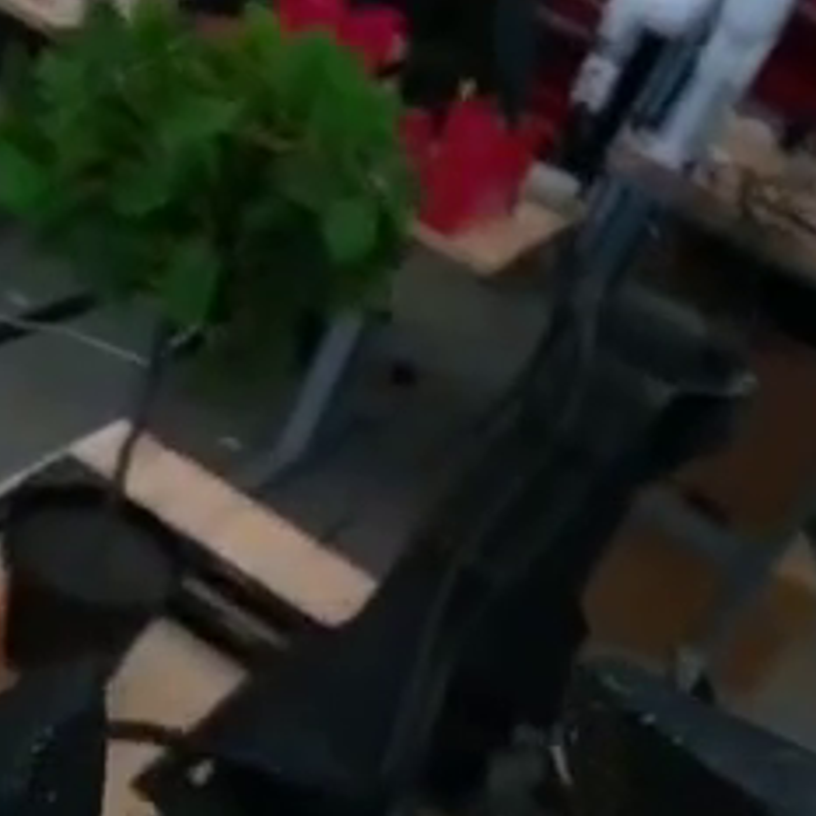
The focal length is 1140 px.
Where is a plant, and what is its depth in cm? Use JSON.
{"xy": [187, 152], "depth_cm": 51.3}
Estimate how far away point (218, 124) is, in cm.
51.6
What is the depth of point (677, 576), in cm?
247.6
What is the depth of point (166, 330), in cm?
60.2
